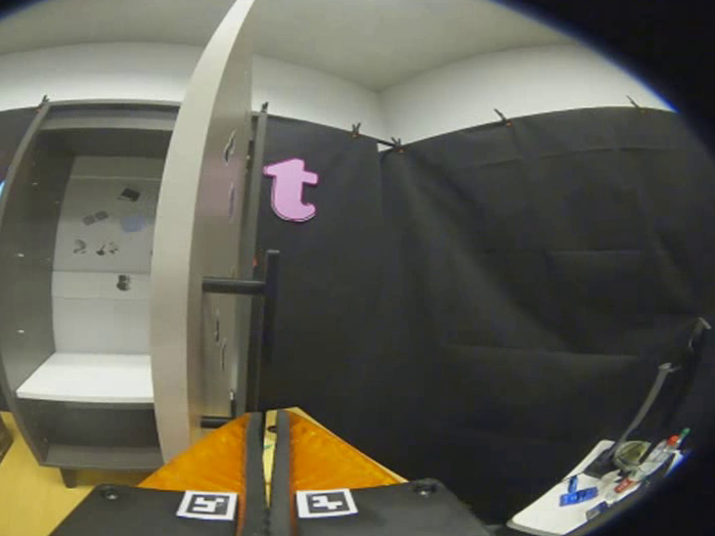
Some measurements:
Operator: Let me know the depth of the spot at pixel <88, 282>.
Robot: It's about 550 millimetres away.
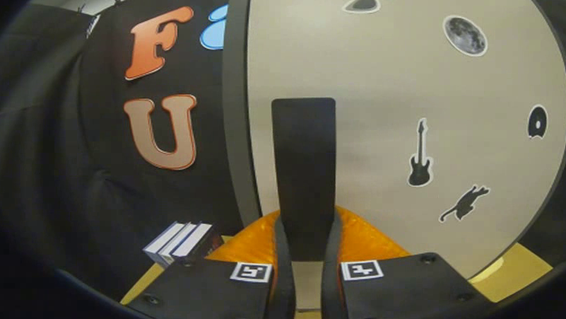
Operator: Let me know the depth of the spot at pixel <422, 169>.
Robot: It's about 151 millimetres away.
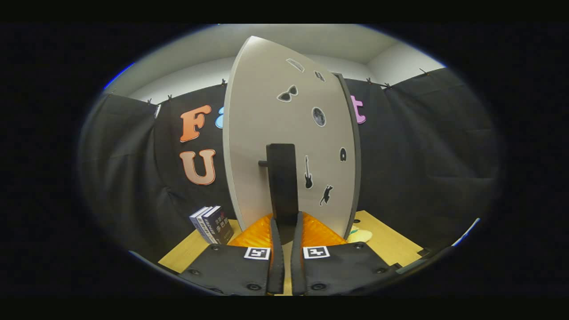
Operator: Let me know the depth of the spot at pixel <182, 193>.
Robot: It's about 887 millimetres away.
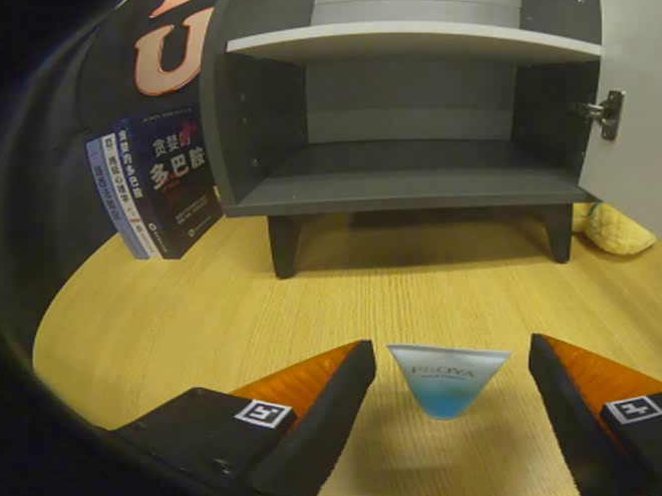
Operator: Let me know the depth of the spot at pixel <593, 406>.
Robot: It's about 65 millimetres away.
